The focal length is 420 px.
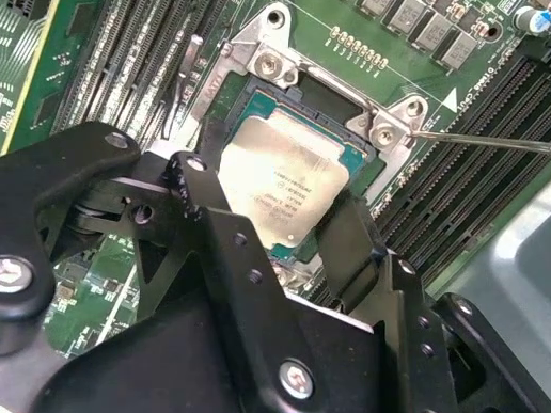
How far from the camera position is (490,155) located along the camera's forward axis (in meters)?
0.158

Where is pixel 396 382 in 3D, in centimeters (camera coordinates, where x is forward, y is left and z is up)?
(7.5, -2.1, -3.1)

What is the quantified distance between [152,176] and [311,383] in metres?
0.065

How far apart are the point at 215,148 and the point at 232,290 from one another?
69mm

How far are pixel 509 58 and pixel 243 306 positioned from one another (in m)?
0.128

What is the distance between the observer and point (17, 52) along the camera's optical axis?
13.4 cm

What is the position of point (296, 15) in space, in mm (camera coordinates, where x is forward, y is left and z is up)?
(133, -7, 61)

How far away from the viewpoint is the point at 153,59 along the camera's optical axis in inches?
5.33

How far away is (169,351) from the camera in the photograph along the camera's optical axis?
6.3cm

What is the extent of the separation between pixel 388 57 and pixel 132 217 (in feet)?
0.319

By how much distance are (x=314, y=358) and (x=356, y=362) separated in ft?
0.058

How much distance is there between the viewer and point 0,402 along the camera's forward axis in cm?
5.2

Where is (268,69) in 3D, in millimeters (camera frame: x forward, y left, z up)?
(136, 2, 44)

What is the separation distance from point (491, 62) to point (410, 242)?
73 millimetres

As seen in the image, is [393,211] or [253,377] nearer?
[253,377]

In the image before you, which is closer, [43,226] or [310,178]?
[43,226]

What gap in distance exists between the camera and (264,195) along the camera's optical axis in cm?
15.4

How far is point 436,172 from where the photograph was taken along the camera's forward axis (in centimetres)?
16.1

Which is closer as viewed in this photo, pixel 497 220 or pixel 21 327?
pixel 21 327

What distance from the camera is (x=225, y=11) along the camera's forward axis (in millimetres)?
131

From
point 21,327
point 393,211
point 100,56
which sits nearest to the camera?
point 21,327

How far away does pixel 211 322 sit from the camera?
72 millimetres

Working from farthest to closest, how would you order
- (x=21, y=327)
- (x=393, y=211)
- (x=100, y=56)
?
(x=393, y=211) > (x=100, y=56) > (x=21, y=327)
